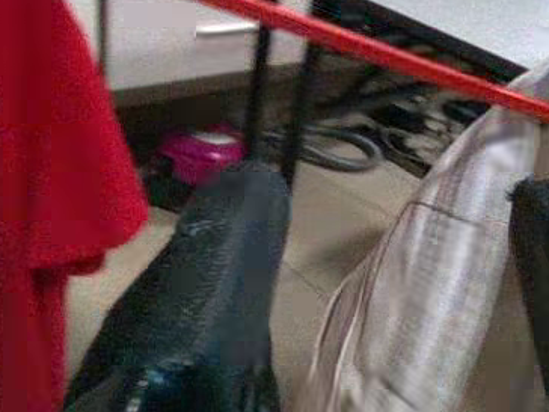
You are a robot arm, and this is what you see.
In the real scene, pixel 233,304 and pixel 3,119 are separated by 0.497 m, point to point.
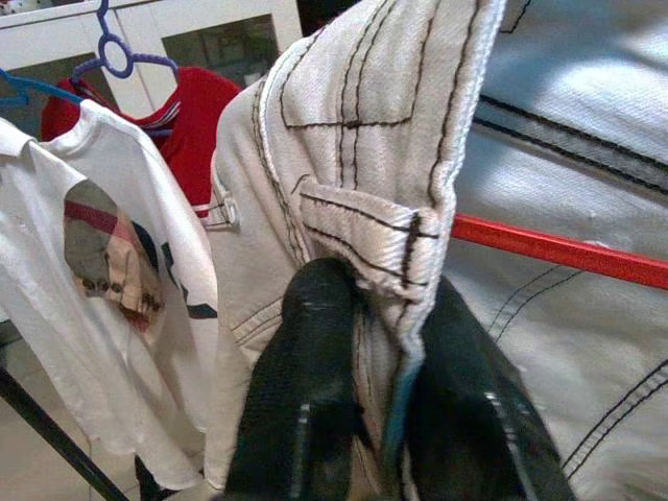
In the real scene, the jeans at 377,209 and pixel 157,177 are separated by 0.383 m, point to point.
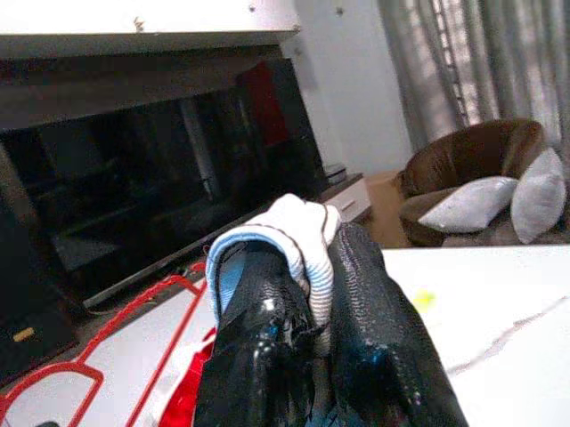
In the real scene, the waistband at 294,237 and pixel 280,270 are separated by 0.008 m, point to point.
